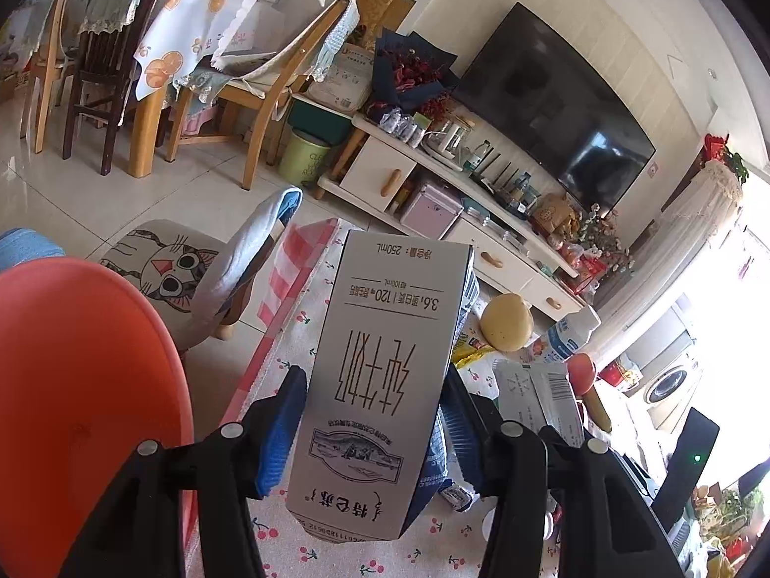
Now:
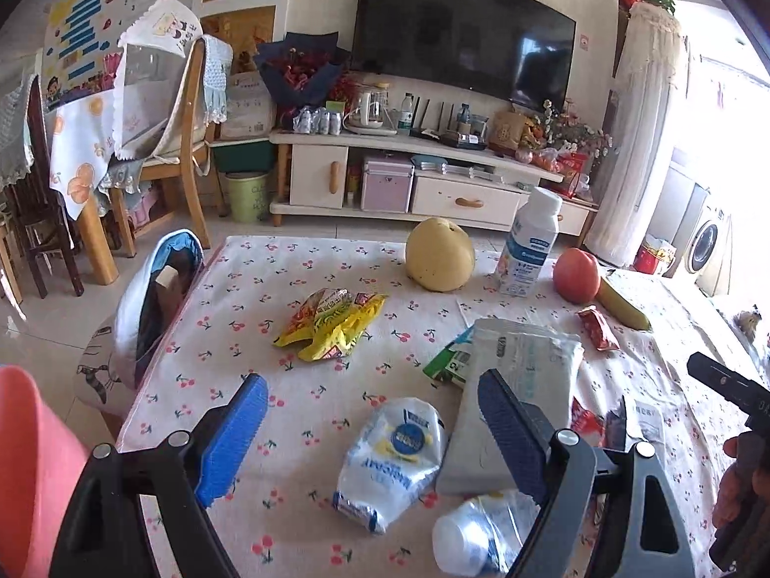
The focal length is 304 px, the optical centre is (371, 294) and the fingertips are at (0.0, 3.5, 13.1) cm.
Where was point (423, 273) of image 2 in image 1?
[495, 332]
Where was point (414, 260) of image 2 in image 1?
[494, 321]
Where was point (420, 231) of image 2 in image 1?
[504, 300]
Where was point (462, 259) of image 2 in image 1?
[526, 335]
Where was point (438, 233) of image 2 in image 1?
[522, 310]
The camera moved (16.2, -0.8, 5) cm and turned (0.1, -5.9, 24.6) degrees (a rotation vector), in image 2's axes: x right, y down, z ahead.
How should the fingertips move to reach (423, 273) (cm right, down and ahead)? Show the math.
In image 1: (495, 332)
Lens distortion: too large to triangulate
Depth ≈ 32.6 cm
Right of the camera = (x - centre x) × depth / focal length = (423 - 371) × 32.6 / 304 = 5.6 cm
Down from the camera = (y - centre y) × depth / focal length = (273 - 294) × 32.6 / 304 = -2.3 cm
From the fingertips = (right, down, depth) - fingertips = (5.6, -2.3, 32.6) - (0.0, 3.5, 13.1) = (5.6, -5.8, 19.5) cm
Is that point where the fingertips would close? no
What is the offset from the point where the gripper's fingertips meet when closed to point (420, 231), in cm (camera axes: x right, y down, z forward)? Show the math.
In image 1: (504, 300)
Lens distortion: too large to triangulate
Depth ≈ 32.4 cm
Right of the camera ≈ 5.3 cm
Down from the camera ≈ -6.9 cm
From the fingertips = (right, down, depth) - fingertips = (5.3, -6.9, 32.4) - (0.0, 3.5, 13.1) = (5.3, -10.4, 19.3) cm
Is that point where the fingertips would close? no
